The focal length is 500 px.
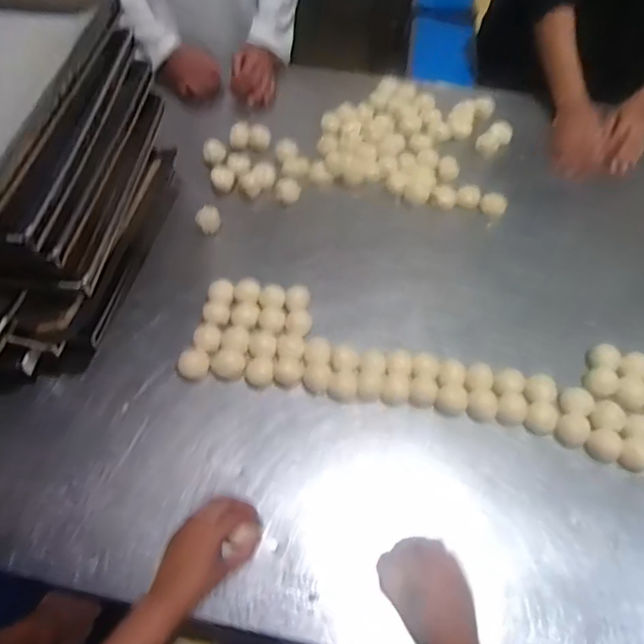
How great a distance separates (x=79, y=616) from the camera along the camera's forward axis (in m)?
0.656

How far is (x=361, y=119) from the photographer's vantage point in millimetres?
968

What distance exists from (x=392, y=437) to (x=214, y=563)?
274 mm

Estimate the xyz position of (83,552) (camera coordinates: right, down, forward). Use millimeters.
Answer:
(-283, 273, 594)

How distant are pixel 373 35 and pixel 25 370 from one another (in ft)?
4.540

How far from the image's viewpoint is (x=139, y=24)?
103.1 centimetres

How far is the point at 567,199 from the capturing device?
3.350 feet

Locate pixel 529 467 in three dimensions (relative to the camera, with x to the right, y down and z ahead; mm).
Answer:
(276, 194, 672)

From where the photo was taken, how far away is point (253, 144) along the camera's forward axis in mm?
950

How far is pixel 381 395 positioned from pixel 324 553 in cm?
21.8

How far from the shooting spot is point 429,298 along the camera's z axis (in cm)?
83.8

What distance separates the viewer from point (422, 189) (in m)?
0.882

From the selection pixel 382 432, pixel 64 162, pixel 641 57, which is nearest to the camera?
pixel 64 162

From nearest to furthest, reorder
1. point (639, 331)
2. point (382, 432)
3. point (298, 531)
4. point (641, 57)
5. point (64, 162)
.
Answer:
point (64, 162) → point (298, 531) → point (382, 432) → point (639, 331) → point (641, 57)

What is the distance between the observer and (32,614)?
60.3cm

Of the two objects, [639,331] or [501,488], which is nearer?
[501,488]

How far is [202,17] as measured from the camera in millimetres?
1052

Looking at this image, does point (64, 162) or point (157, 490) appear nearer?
point (64, 162)

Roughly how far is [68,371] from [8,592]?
0.922 ft

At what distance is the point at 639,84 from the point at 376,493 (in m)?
0.956

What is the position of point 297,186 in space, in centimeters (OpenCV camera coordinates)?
(-4.5, -24.5, 90.7)

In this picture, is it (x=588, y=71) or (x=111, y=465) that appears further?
(x=588, y=71)

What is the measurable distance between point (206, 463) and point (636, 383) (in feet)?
1.974
